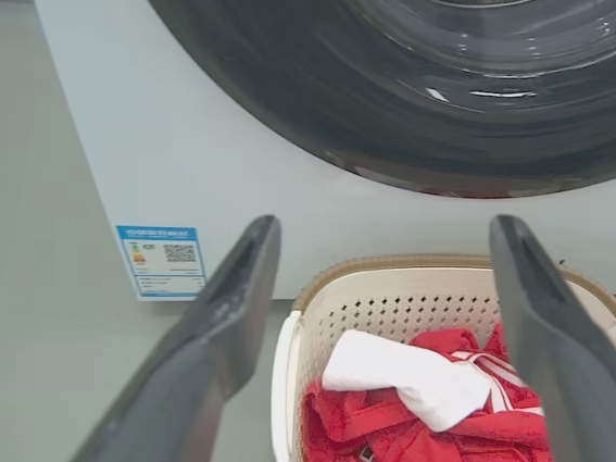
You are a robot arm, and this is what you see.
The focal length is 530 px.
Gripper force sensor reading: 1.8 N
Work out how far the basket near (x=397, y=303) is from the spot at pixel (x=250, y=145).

about 201 mm

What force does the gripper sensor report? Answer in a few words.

1.8 N

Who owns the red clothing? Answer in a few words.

Can't tell from the photo

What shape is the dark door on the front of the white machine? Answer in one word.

Round

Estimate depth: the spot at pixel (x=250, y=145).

about 445 mm

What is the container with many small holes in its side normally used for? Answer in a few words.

Holding laundry

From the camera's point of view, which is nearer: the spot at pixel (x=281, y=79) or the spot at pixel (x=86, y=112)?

the spot at pixel (x=281, y=79)

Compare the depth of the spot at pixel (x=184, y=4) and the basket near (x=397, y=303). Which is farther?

the basket near (x=397, y=303)

